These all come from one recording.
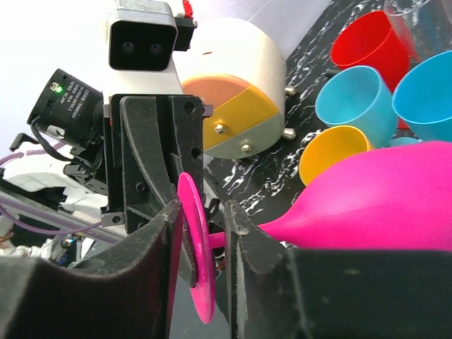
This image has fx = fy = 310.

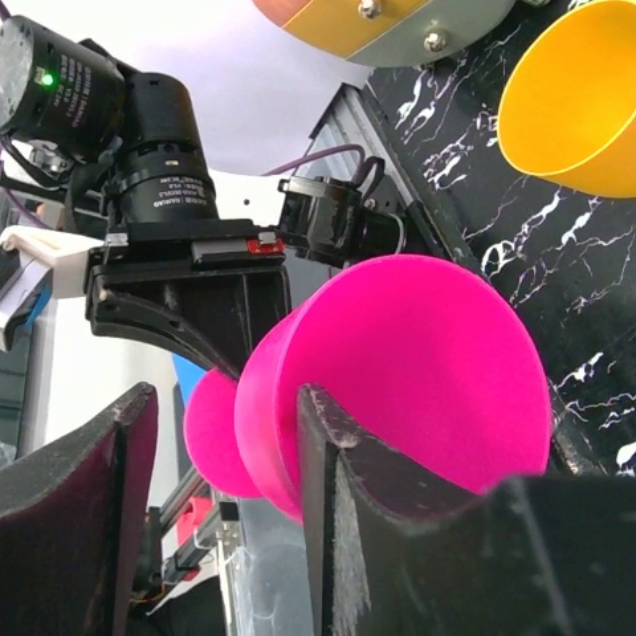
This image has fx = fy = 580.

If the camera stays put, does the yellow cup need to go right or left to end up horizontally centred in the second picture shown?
left

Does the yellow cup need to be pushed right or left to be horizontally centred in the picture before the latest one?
left

